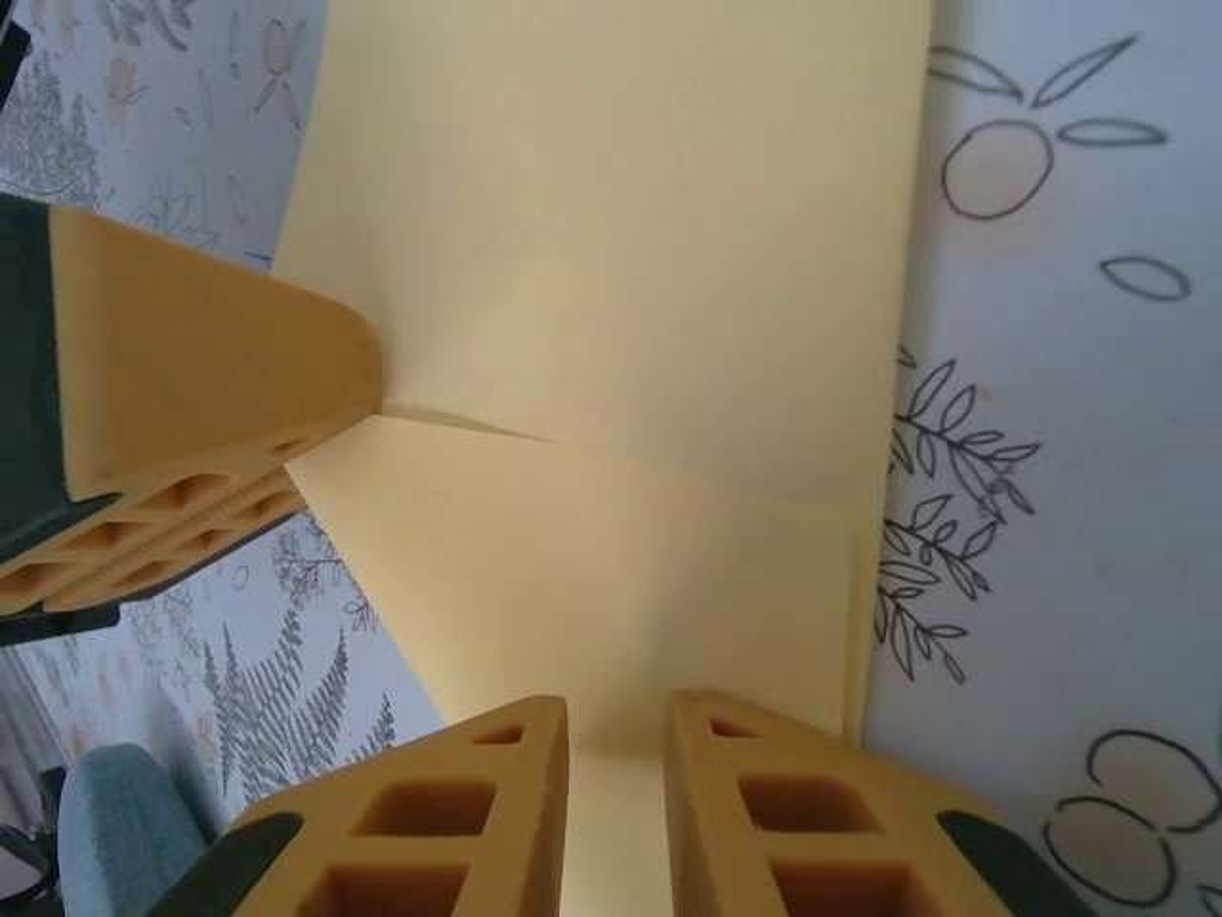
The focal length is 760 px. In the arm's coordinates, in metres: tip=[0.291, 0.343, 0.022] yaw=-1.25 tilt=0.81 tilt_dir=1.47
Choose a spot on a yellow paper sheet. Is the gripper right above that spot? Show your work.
Yellow paper sheet: at (524, 564)
Spot straight below the gripper: (647, 715)
Error right in the picture: about -0.021 m
Error up in the picture: about 0.016 m
Picture right, in the arm's axes = (cos(yaw), sin(yaw)) = (cos(-1.25), sin(-1.25)) = (0.315, -0.949)
Picture up, in the arm's axes = (-sin(yaw), cos(yaw)) = (0.949, 0.315)
Move = error right * picture right + error up * picture up = -0.021 * (0.315, -0.949) + 0.016 * (0.949, 0.315) = (0.009, 0.025) m
Goal = tip + move = (0.291, 0.343) + (0.009, 0.025) = (0.300, 0.368) m
Length of the move = sqrt(0.009^2 + 0.025^2) = 0.027 m
Lined up (within 0.02 m)? 0.027 >= 0.02, so no
